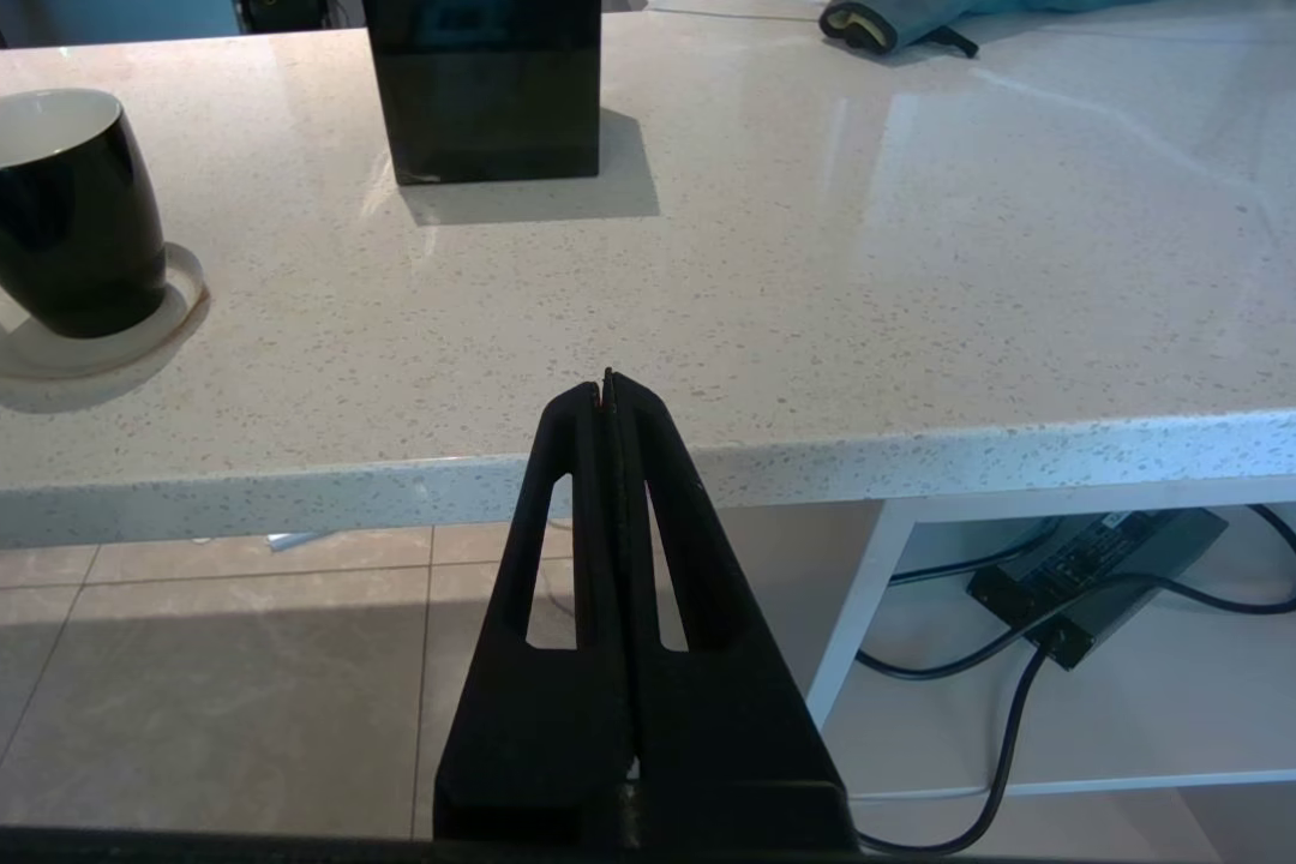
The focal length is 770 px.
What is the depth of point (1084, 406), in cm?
31.4
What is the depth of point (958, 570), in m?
0.724
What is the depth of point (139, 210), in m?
0.355
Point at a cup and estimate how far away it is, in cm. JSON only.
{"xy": [49, 217], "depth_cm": 32.7}
